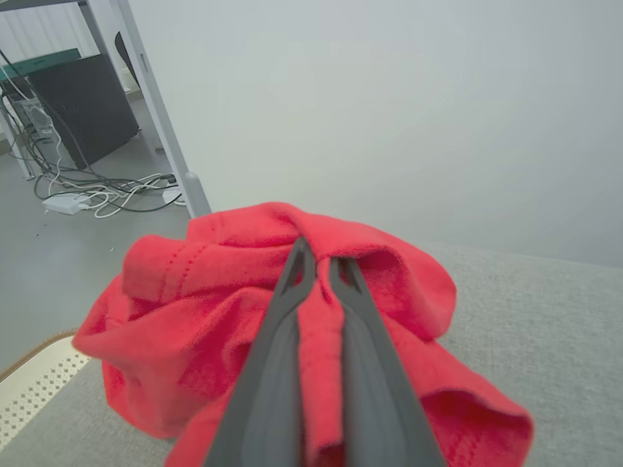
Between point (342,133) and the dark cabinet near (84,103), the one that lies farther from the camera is the dark cabinet near (84,103).
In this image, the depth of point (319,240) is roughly 9.2 cm.
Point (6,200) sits 145.9 cm from the camera.
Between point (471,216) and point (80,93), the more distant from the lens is point (80,93).
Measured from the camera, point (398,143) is 51.0 cm away.
